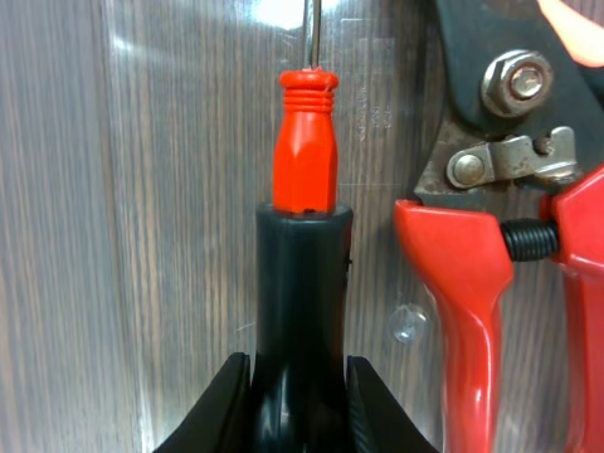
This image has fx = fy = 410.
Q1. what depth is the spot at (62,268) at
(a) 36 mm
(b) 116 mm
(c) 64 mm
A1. (b)

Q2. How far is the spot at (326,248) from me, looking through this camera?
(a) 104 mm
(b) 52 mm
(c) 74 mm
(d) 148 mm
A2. (c)

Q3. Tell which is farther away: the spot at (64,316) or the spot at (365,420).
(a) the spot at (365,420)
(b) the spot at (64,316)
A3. (b)

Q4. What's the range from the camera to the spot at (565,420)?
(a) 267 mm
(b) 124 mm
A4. (b)

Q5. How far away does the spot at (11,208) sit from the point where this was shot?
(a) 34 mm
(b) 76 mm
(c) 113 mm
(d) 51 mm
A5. (c)

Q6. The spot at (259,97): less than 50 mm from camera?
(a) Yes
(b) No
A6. (b)

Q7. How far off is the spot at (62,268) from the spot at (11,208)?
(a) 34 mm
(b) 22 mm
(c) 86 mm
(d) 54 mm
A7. (b)

